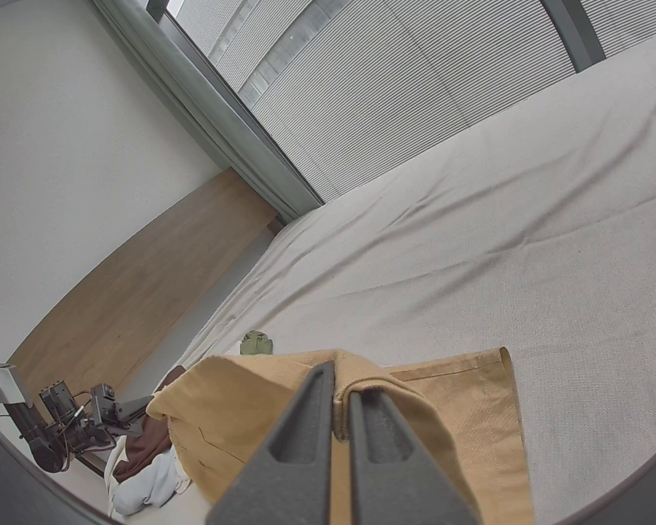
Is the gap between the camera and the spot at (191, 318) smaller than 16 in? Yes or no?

no

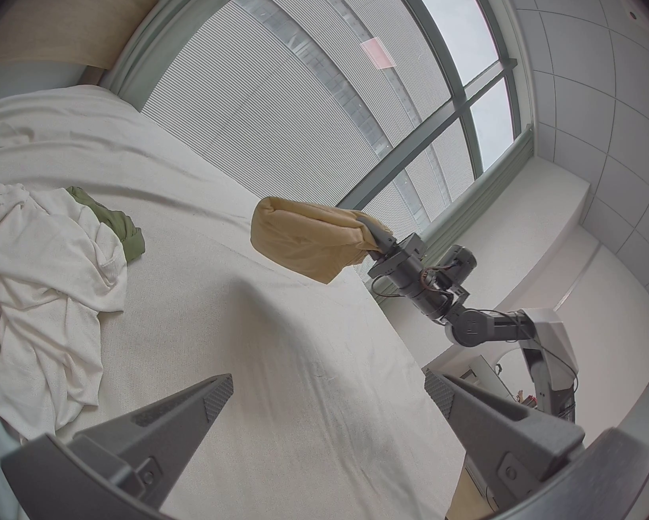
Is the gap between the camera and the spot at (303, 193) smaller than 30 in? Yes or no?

no

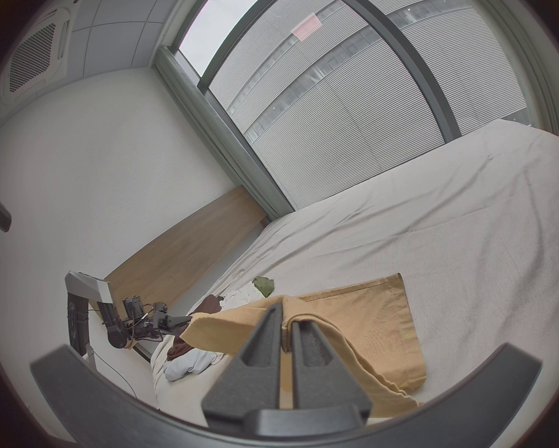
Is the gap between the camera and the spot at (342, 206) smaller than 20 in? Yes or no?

no

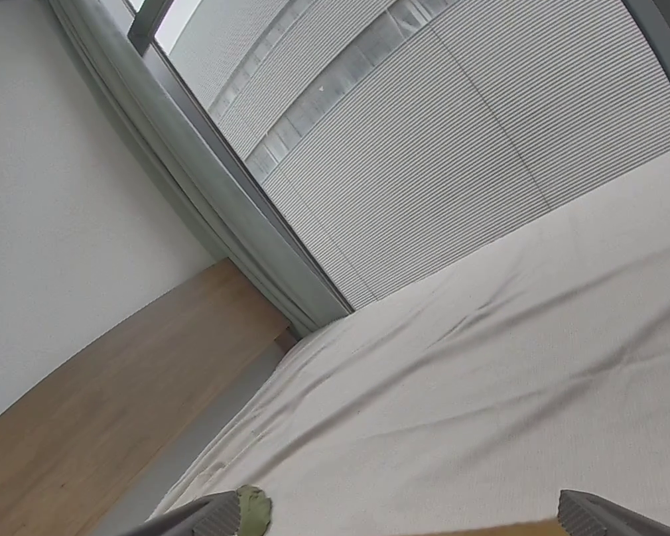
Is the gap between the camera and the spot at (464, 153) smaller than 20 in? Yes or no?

no

